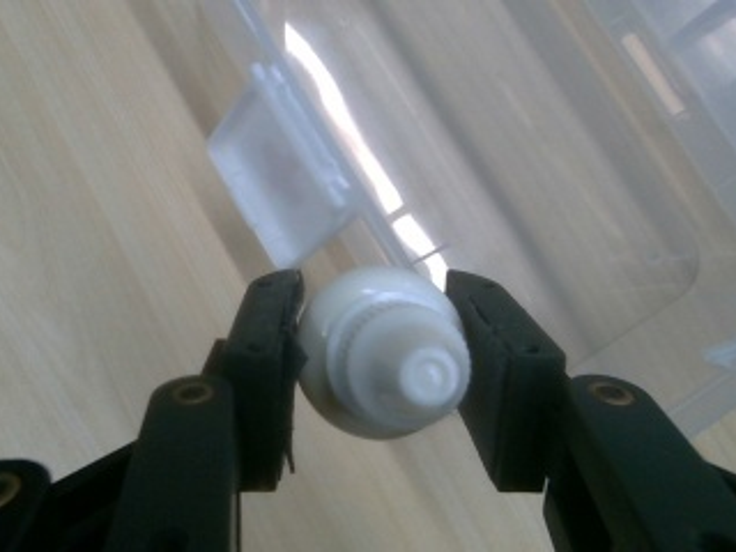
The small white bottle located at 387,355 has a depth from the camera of 7.5 cm.
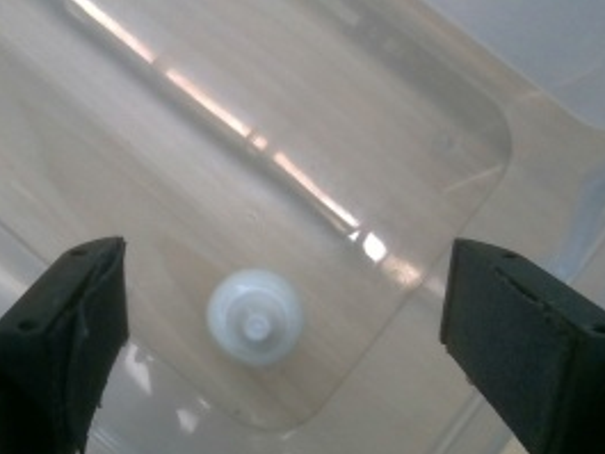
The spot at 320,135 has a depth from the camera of 21.7 cm.
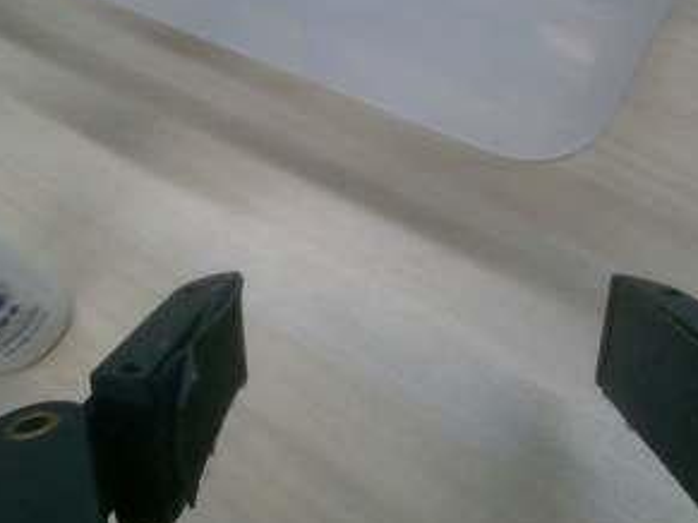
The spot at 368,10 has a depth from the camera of 19.9 cm.
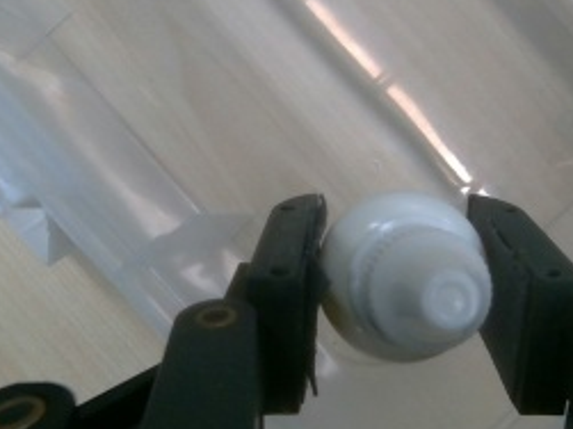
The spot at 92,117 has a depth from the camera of 23.0 cm.
